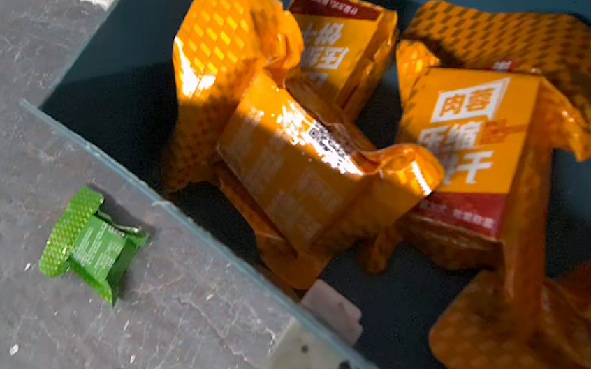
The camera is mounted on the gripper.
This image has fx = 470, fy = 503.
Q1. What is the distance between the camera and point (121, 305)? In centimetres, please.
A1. 33.4 centimetres.

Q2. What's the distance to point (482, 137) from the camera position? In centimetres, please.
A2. 13.5 centimetres.

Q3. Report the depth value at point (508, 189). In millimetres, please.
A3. 128 millimetres.

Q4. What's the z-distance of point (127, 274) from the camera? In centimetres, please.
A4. 34.1 centimetres.

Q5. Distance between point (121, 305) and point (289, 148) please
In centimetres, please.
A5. 24.8 centimetres.

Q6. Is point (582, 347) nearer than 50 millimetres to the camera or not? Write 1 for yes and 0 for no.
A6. 0

